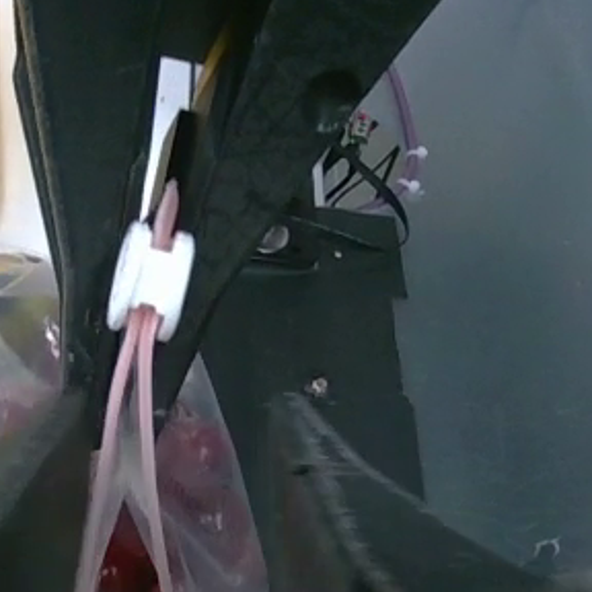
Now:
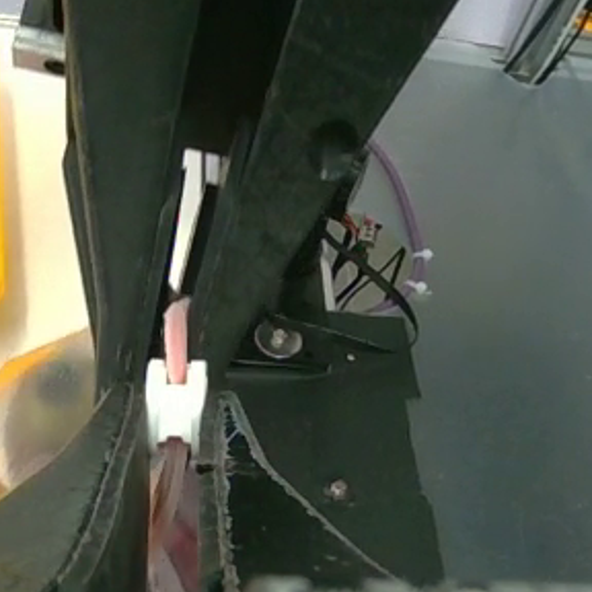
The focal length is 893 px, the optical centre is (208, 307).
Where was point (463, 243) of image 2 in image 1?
[460, 138]
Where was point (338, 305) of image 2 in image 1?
[328, 201]
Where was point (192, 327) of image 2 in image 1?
moved
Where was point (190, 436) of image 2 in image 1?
moved
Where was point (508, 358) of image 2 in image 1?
[498, 262]
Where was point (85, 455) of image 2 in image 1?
on the gripper
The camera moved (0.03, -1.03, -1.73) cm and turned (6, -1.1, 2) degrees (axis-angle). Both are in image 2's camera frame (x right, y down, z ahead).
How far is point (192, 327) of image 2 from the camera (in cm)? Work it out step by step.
Match in image 1: it moved, so can't triangulate
Depth by eye ≈ 15.8 cm
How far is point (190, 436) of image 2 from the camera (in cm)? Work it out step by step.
Match in image 1: it moved, so can't triangulate
Depth by eye ≈ 13.2 cm
